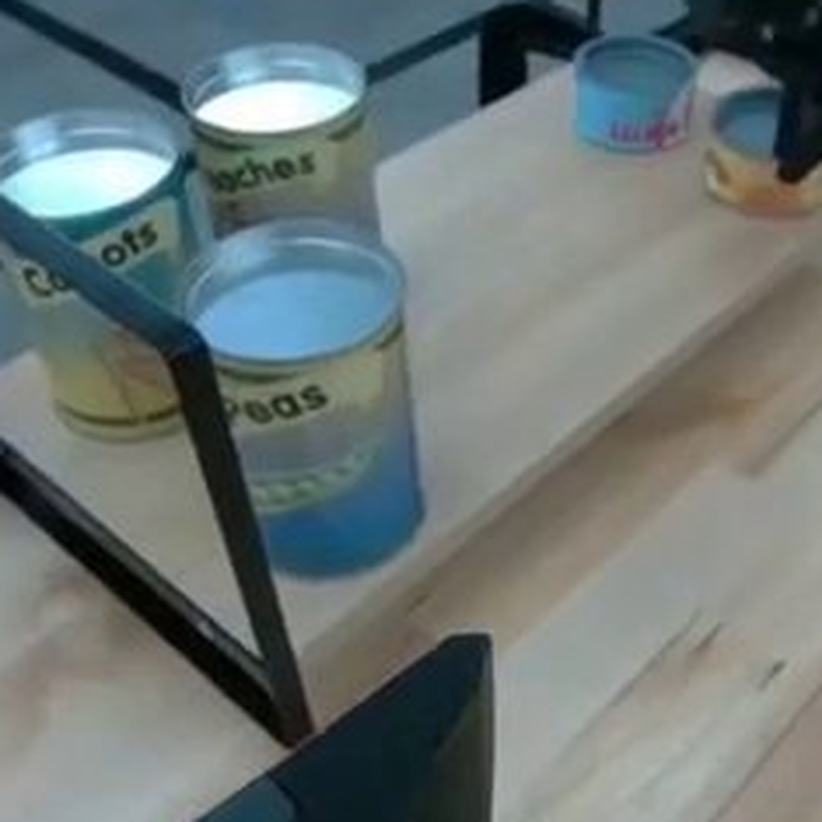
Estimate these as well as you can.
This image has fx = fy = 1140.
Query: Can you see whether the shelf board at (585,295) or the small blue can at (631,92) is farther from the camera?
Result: The small blue can.
